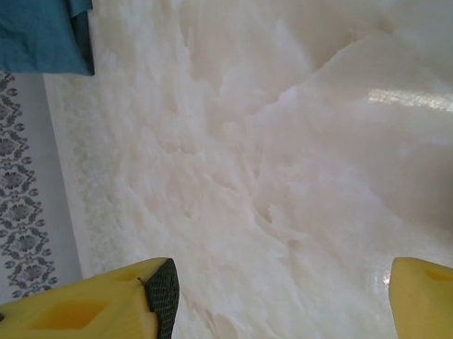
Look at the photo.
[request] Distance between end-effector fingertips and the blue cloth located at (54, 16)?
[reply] approx 0.327 metres
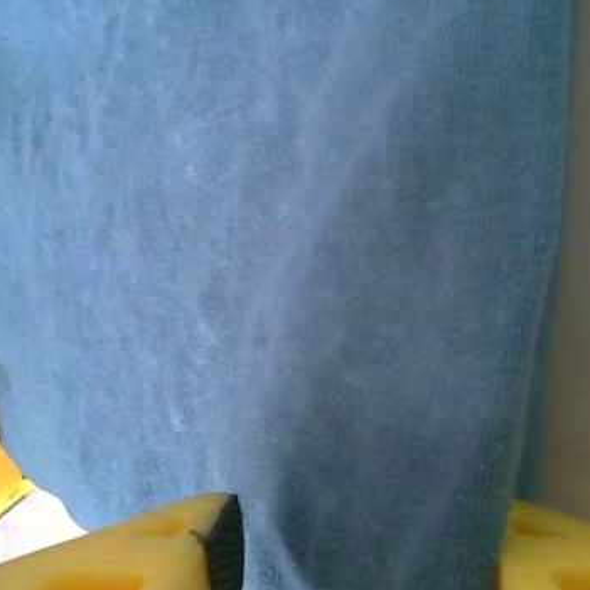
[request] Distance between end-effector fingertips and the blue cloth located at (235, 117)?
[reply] approx 0.067 metres
